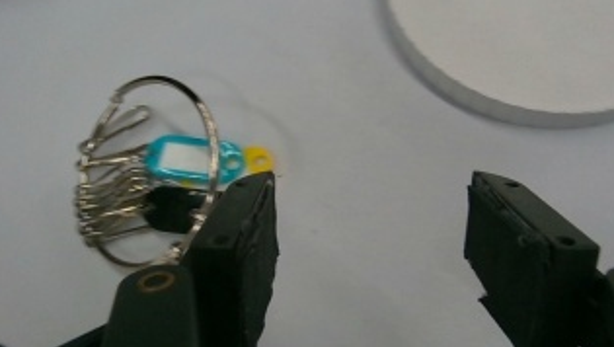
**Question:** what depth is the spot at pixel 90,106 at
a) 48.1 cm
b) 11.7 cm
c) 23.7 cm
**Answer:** c) 23.7 cm

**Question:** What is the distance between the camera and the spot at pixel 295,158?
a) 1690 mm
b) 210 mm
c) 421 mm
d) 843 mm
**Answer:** b) 210 mm

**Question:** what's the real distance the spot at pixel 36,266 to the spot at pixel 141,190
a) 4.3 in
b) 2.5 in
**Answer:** b) 2.5 in

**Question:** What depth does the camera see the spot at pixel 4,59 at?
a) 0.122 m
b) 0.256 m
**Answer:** b) 0.256 m

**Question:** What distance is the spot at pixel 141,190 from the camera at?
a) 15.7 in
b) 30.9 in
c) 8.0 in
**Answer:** c) 8.0 in

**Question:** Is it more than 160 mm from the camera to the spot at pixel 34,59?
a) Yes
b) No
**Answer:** a) Yes

